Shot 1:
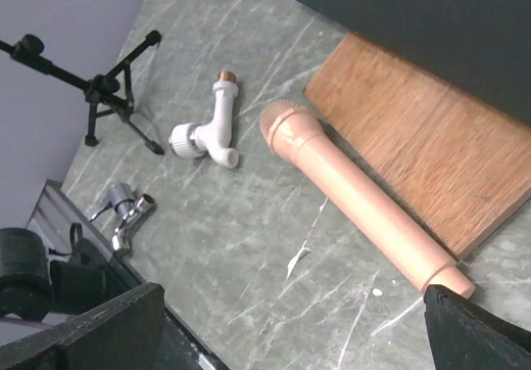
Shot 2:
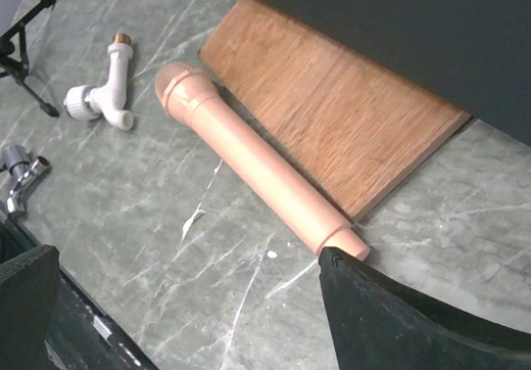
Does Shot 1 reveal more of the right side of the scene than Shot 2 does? no
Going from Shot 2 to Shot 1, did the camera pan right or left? left
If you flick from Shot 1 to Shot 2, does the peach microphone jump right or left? left
